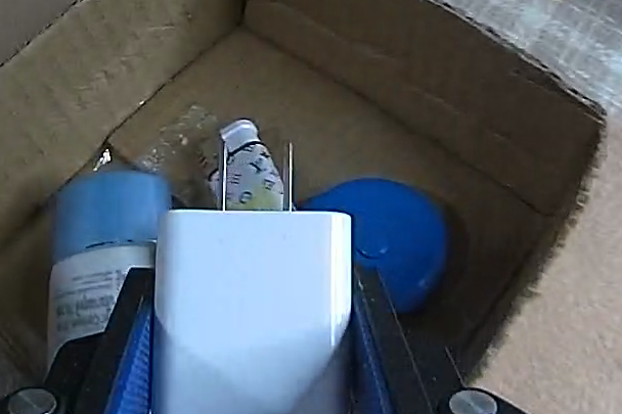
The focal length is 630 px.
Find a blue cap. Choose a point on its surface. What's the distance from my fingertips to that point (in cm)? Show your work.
Where the fingertips would meet: pixel (255, 298), depth ≈ 12.9 cm
Blue cap: pixel (96, 209), depth ≈ 20.3 cm
Forward = object depth − fingertip depth = 20.3 − 12.9 = 7.4 cm
Right of the fingertips ≈ -5.2 cm
Down from the fingertips ≈ -0.9 cm
Straight-line distance = √(forward² + right² + down²) = √(7.4² + (-5.2)² + (-0.9)²) = 9.1 cm
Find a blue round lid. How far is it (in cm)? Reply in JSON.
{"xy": [398, 232], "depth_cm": 19.5}
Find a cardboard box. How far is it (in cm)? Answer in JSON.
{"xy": [250, 19], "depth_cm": 27.1}
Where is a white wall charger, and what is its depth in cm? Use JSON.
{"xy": [250, 357], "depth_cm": 10.1}
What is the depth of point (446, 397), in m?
0.079
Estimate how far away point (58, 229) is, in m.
0.207
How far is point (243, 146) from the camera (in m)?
0.218
